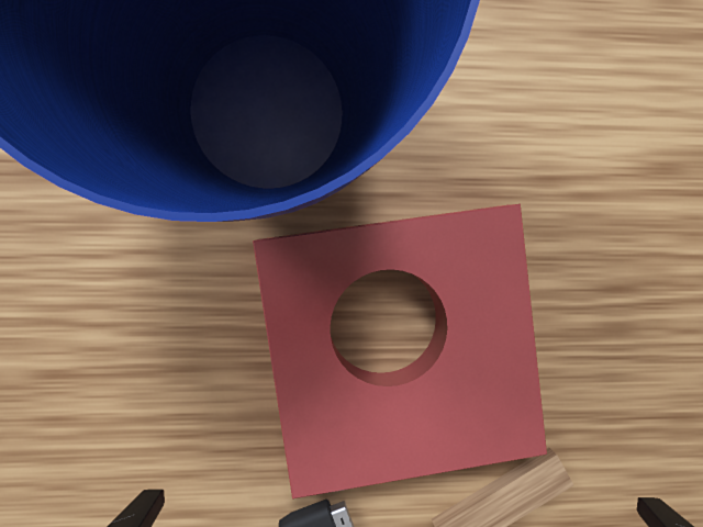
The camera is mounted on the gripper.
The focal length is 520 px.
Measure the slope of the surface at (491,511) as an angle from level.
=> Roughly 0°
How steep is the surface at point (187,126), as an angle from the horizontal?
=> Roughly 77°
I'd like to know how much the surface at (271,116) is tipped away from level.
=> Roughly 0°
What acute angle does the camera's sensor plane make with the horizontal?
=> Roughly 7°
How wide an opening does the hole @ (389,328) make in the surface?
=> Roughly 0.047 m
